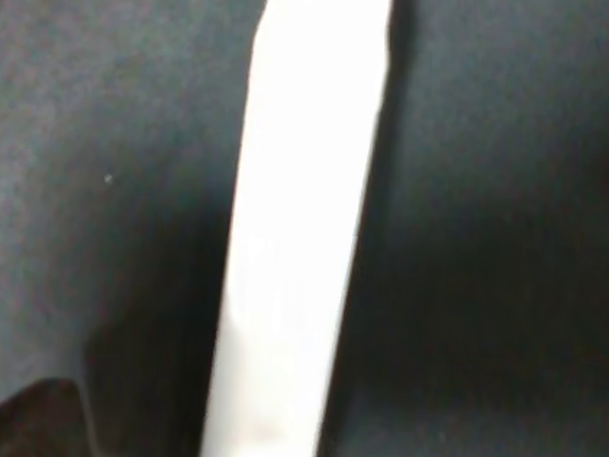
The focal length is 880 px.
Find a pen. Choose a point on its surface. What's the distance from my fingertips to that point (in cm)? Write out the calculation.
Where the fingertips would meet: at (436, 432), depth ≈ 12.4 cm
Pen: at (311, 199), depth ≈ 11.2 cm
Ahead = object depth - fingertip depth = 11.2 - 12.4 = -1.2 cm
Right of the fingertips ≈ -1.6 cm
Down from the fingertips ≈ -3.2 cm
Distance = sqrt(ahead^2 + right^2 + down^2) = sqrt((-1.2)^2 + (-1.6)^2 + (-3.2)^2) = 3.8 cm
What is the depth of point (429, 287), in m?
0.125
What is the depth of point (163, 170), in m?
0.116
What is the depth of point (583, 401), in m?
0.133
